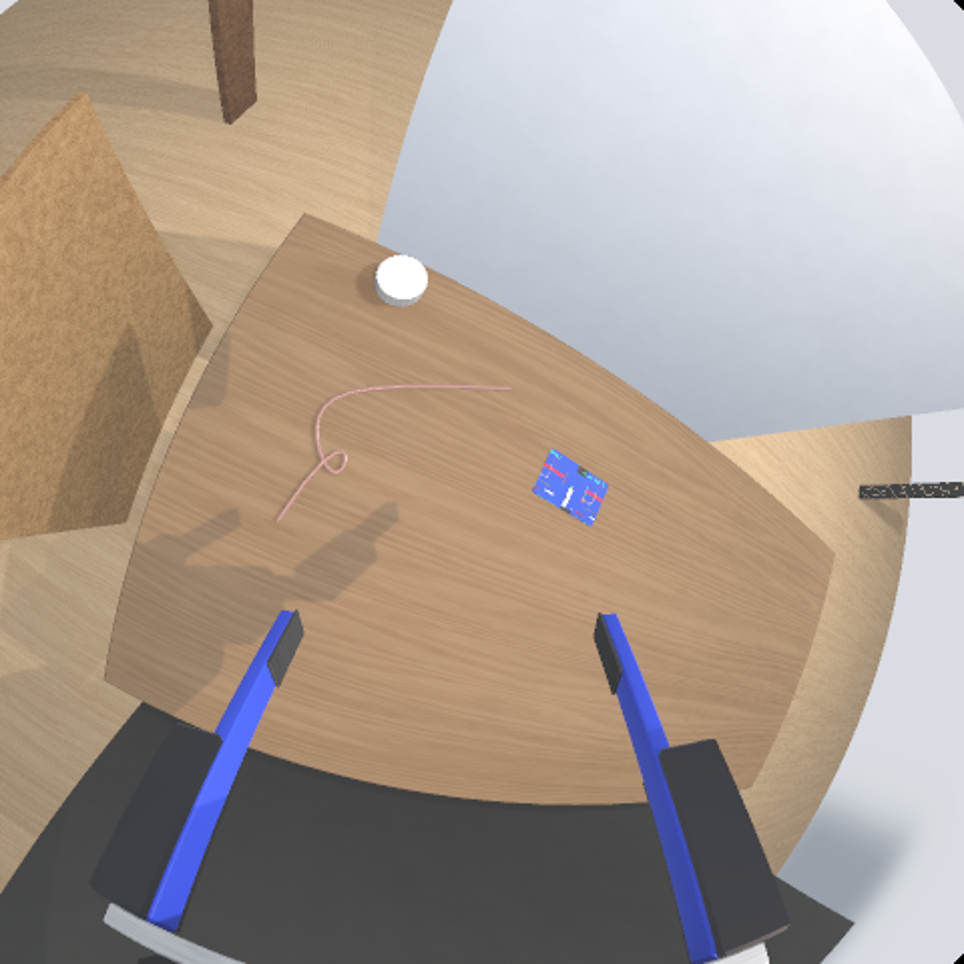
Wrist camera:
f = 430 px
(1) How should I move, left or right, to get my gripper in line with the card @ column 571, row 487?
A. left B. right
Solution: B
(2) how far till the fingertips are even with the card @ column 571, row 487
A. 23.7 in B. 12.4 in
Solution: B
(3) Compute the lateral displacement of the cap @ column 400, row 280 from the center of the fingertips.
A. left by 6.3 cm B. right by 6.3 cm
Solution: A
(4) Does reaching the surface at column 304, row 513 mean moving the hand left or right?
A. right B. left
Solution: B
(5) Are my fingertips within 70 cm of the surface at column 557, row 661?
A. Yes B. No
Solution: A
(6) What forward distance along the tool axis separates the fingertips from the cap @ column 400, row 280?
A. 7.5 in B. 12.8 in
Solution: B
